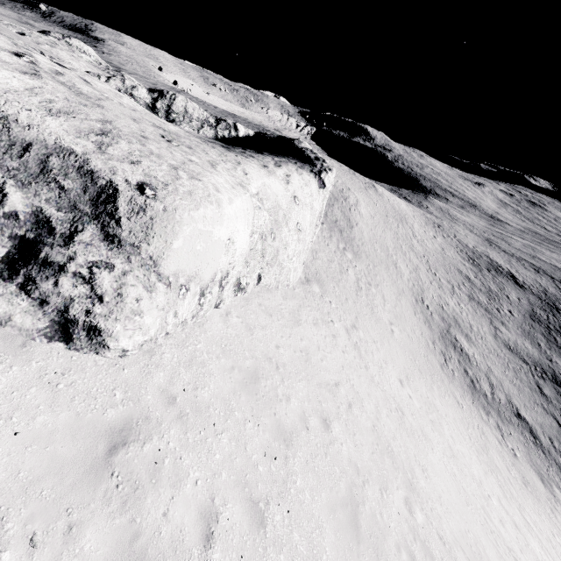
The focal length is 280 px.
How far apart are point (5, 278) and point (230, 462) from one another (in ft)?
18.5

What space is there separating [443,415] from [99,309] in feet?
80.3

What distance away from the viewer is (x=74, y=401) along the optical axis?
15.9 feet

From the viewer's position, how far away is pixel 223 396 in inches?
282

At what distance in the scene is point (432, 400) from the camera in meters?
22.3

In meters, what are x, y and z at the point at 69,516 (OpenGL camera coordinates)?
(-2.83, -3.17, -3.76)

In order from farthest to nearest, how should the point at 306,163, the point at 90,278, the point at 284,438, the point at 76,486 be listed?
the point at 306,163, the point at 284,438, the point at 90,278, the point at 76,486

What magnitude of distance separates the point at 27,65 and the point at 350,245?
99.6 ft

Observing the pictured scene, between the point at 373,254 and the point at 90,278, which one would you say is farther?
the point at 373,254

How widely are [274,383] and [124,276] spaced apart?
220 inches

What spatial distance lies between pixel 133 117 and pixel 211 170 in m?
2.93

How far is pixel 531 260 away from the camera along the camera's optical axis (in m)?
75.6

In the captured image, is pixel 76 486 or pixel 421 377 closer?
pixel 76 486

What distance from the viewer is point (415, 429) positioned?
1537 centimetres

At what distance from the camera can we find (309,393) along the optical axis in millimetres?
10188

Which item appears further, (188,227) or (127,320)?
(188,227)

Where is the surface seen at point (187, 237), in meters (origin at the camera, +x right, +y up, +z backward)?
(-2.34, 1.07, -7.04)

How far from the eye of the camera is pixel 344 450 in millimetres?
9008

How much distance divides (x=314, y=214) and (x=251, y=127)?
120ft

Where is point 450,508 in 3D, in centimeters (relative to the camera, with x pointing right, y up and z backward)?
(672, -905, -1112)

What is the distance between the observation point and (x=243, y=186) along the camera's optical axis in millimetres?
11117

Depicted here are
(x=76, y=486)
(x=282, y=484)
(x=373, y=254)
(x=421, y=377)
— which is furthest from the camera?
(x=373, y=254)

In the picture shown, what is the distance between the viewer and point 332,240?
31.6 meters
